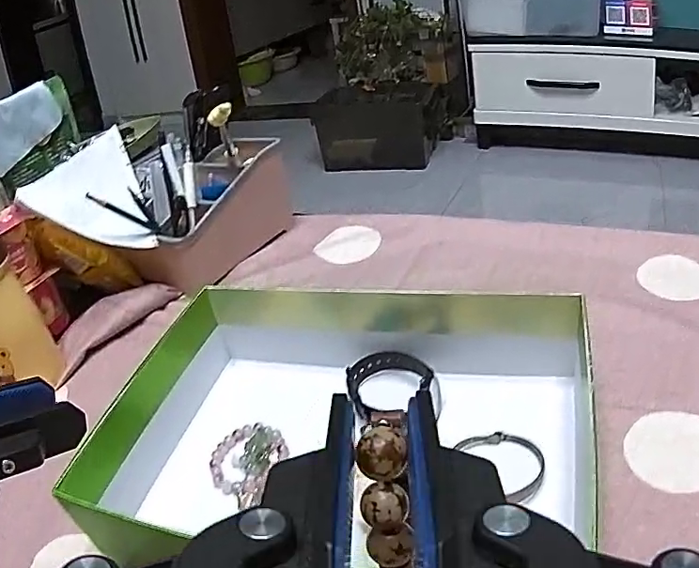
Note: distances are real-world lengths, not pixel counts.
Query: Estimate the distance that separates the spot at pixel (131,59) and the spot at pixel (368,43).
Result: 1.51 meters
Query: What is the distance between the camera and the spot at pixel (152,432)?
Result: 0.36 meters
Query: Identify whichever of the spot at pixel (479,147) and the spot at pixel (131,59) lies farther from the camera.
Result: the spot at pixel (131,59)
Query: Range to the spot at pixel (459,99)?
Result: 1.98 meters
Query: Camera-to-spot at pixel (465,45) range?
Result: 1.73 meters
